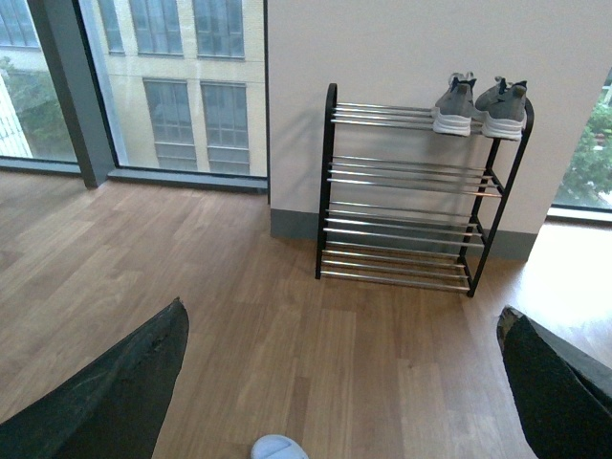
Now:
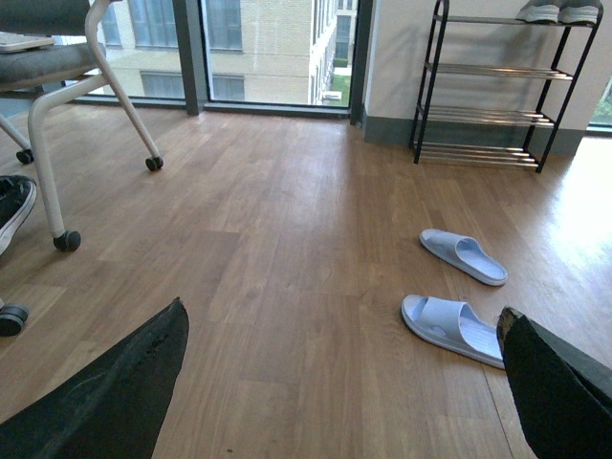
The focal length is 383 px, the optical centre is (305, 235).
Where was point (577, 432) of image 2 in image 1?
on the gripper
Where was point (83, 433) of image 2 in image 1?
on the gripper
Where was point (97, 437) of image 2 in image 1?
on the gripper
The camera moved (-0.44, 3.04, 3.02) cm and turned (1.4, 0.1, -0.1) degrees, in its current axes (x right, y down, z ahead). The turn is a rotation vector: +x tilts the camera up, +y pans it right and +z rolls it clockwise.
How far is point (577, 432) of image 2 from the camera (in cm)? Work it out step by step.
Match in image 1: it moves with the camera, so can't triangulate
Depth by eye ≈ 7.4 cm
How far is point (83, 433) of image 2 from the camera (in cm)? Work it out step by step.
Match in image 1: it moves with the camera, so can't triangulate
Depth by eye ≈ 6.5 cm
